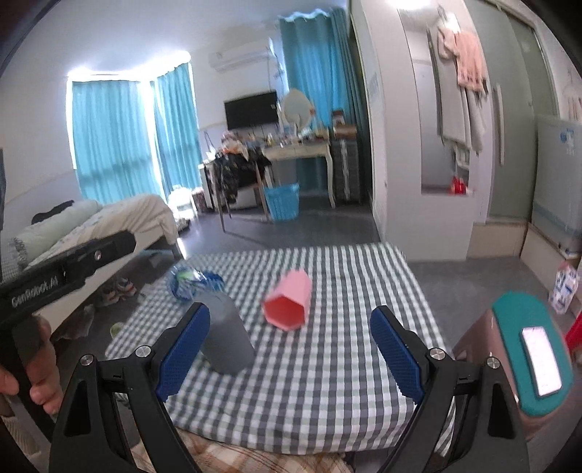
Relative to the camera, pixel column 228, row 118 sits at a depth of 8.4 ft.
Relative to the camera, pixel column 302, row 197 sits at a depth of 9.1 ft.
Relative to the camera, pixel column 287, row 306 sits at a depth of 1.0 ft.
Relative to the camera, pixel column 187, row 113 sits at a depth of 9.2 ft.
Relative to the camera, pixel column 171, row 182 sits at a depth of 11.1 ft.
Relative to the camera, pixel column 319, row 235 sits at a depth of 6.1 ft.
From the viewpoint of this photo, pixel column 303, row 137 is 7.4 ft away.
